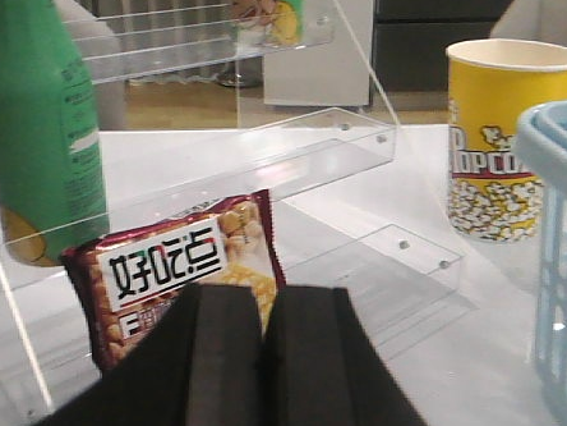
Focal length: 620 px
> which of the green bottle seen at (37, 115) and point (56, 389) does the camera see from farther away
Point (56, 389).
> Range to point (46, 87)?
33.8 centimetres.
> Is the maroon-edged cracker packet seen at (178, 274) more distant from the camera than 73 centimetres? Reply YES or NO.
NO.
